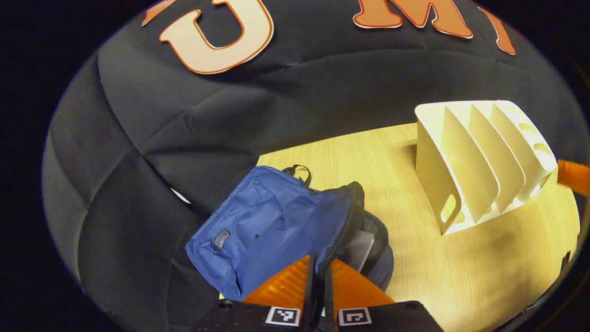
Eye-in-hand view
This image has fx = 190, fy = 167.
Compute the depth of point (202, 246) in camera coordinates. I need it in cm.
28.4 cm
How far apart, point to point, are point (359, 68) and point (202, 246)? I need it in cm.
56.6 cm
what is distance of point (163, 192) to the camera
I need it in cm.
58.5 cm
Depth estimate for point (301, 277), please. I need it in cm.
9.7 cm
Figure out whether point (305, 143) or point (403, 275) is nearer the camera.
point (403, 275)
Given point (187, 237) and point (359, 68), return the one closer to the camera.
point (359, 68)
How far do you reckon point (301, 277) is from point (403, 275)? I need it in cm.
28.1 cm
